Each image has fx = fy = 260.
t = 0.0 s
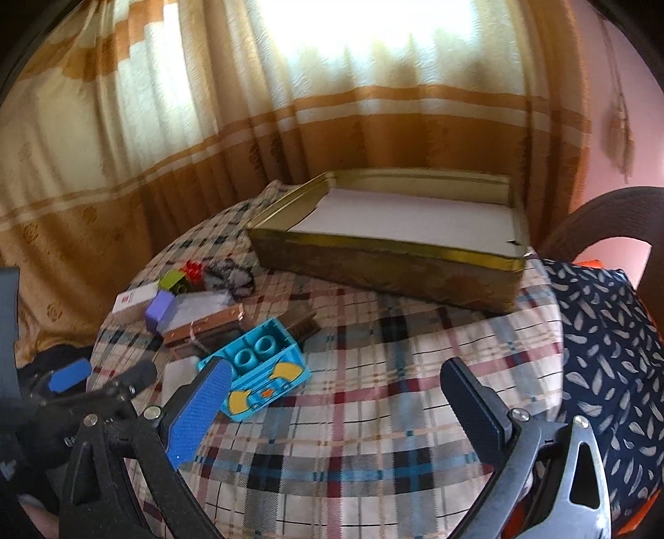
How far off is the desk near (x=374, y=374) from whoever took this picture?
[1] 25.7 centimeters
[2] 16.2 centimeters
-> [2]
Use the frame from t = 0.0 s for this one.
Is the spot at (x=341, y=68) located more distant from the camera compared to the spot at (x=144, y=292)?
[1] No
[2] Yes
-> [2]
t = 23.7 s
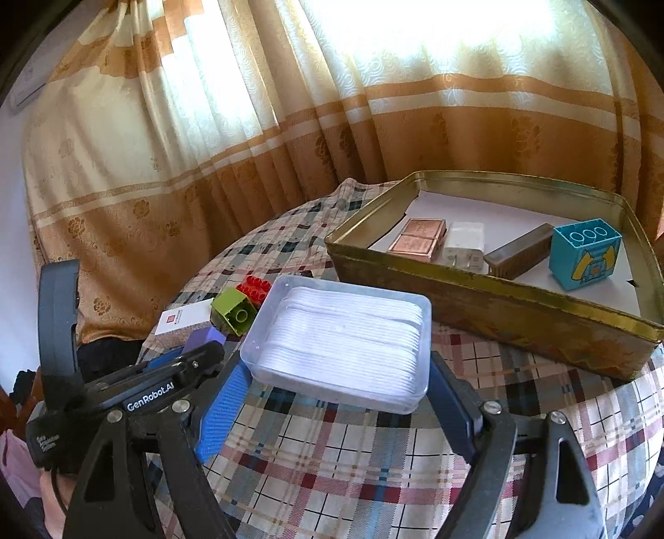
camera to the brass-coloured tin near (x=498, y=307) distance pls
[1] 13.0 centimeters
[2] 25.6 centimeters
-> [1]
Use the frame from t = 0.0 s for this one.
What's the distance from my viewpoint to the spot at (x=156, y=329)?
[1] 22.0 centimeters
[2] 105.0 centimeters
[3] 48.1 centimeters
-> [1]
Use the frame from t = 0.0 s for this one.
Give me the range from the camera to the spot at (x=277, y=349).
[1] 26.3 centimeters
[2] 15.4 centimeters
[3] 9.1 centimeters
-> [2]
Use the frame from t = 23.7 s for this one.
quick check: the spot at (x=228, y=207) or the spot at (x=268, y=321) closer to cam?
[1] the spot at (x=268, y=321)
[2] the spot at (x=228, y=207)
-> [1]
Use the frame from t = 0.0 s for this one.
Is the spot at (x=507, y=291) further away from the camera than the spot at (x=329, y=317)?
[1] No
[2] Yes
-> [1]
